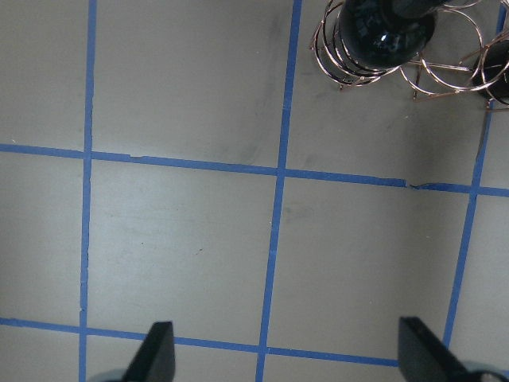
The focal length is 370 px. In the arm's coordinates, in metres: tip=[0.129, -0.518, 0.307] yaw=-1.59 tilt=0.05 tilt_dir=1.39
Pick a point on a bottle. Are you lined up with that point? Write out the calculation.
Bottle: at (382, 33)
Where the gripper would land: (278, 216)
Error right in the picture: about 0.077 m
Error up in the picture: about 0.162 m
Picture right, in the arm's axes = (cos(yaw), sin(yaw)) = (cos(-1.59), sin(-1.59)) = (-0.019, -1.000)
Picture up, in the arm's axes = (-sin(yaw), cos(yaw)) = (1.000, -0.019)
Move = error right * picture right + error up * picture up = 0.077 * (-0.019, -1.000) + 0.162 * (1.000, -0.019) = (0.161, -0.080) m
New position = tip + move = (0.129, -0.518) + (0.161, -0.080) = (0.290, -0.598) m
Length of the move = sqrt(0.161^2 + (-0.080)^2) = 0.180 m
Lined up (within 0.02 m)? 0.180 >= 0.02, so no
